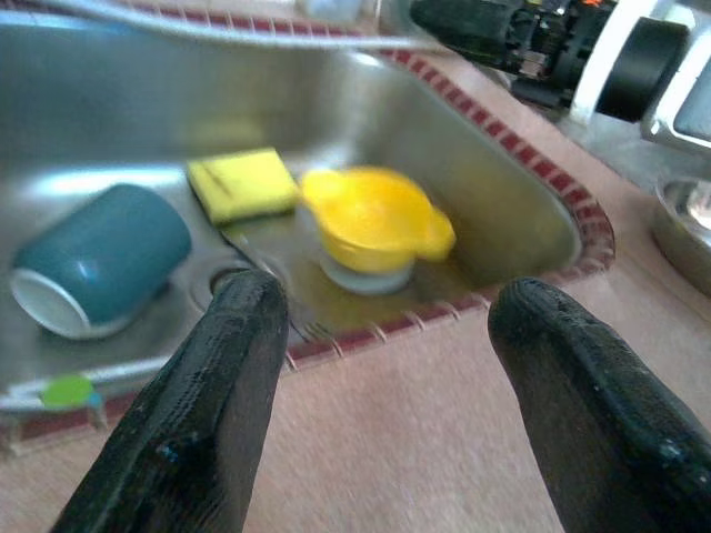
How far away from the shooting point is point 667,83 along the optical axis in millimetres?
202

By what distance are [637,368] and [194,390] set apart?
0.212 ft

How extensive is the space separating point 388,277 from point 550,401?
0.330m

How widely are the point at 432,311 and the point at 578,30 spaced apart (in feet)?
0.496

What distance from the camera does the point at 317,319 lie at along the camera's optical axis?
37.9 centimetres

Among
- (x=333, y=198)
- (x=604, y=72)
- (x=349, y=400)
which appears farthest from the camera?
(x=333, y=198)

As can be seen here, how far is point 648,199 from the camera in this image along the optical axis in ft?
1.106

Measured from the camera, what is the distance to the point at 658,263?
27.5cm

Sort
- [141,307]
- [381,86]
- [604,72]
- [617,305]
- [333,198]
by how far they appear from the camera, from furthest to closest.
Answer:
[381,86] → [333,198] → [141,307] → [617,305] → [604,72]

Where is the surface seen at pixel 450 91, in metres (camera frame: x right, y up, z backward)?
(0.086, 0.159, -0.413)

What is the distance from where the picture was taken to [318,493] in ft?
0.413

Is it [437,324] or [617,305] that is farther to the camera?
[617,305]

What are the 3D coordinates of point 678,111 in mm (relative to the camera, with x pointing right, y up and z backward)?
(146, 69, -203)

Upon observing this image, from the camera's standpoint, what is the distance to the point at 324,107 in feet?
1.514

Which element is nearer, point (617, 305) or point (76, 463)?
point (76, 463)

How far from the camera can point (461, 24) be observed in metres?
0.231

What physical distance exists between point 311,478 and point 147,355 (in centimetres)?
22.3

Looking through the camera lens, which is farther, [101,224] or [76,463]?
[101,224]

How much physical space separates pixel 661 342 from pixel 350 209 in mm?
259

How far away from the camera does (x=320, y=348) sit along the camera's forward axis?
6.36 inches

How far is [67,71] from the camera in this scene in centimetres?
32.9

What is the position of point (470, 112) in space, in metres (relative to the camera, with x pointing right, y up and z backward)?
(0.099, 0.133, -0.394)
